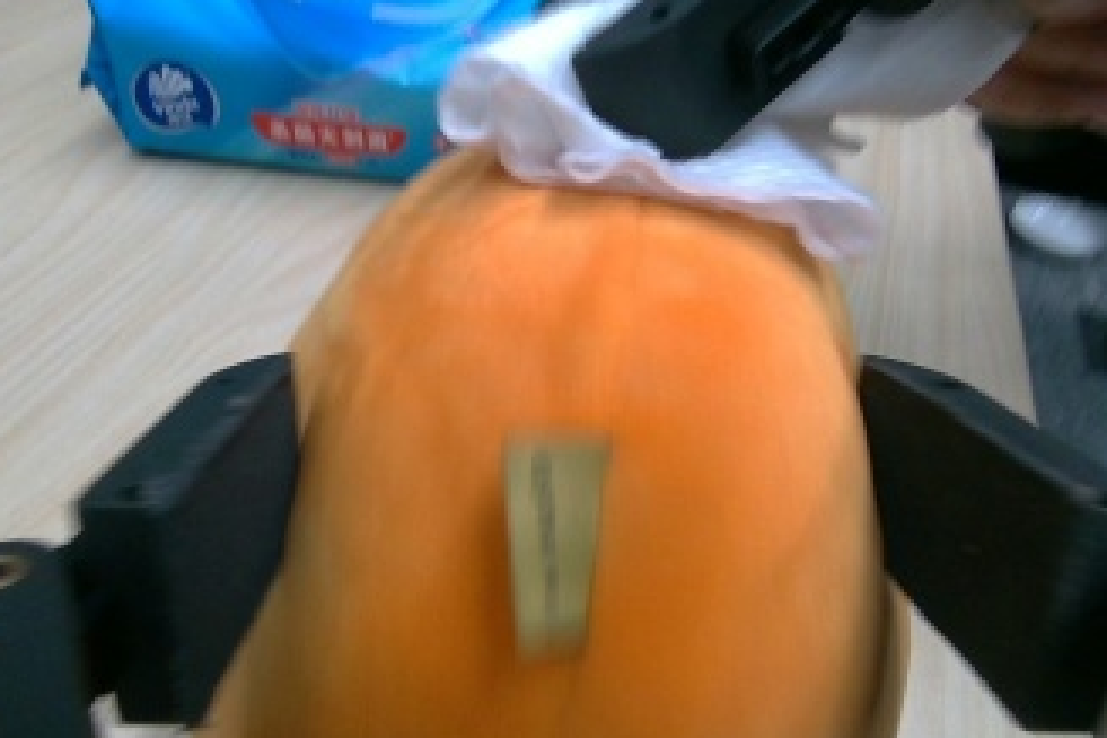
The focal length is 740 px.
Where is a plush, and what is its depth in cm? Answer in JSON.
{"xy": [536, 309], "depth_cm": 8.1}
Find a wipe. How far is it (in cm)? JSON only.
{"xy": [912, 62], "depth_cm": 11.1}
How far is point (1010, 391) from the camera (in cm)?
24.2
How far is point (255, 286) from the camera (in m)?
0.257
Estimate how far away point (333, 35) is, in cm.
26.9
